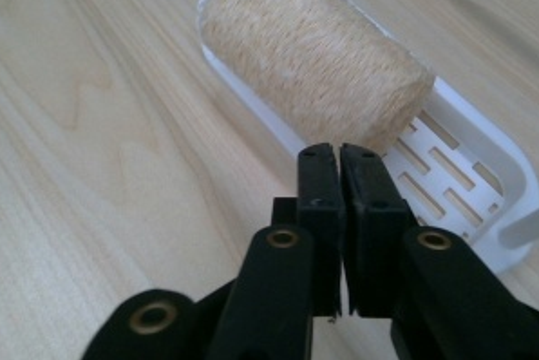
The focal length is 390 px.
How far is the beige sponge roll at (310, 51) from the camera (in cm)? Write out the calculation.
Physical span ≈ 4.4 cm
Edges: (268, 102), (349, 5)
Apparent span = sqrt((349 - 268)^2 + (102 - 5)^2) = 126 px
Distance from the camera = focal length * physical span / apparent span = 390 * 4.4 / 126 = 13.6 cm
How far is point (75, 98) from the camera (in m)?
0.169
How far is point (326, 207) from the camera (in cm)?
7.5
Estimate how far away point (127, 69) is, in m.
0.177
